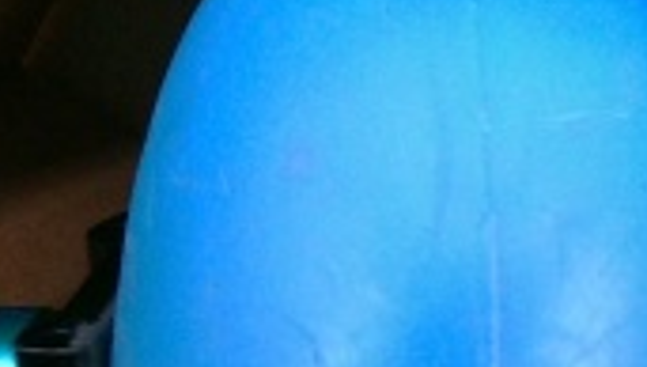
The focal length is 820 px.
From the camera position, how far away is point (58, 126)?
0.630 ft

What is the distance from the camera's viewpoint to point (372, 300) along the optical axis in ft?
0.193

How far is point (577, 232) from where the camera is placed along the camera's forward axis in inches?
2.38

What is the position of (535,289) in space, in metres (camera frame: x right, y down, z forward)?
(0.015, 0.008, 0.059)

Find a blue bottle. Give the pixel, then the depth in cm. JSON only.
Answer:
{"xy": [437, 232], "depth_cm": 6.0}

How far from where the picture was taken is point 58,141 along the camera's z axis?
0.610ft

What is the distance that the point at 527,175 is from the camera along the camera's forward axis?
0.061 m

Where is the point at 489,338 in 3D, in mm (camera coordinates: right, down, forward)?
(12, 11, 58)

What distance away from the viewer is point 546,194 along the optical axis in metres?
0.061

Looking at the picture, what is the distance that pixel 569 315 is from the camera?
0.059 m

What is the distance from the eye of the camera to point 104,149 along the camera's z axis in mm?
198
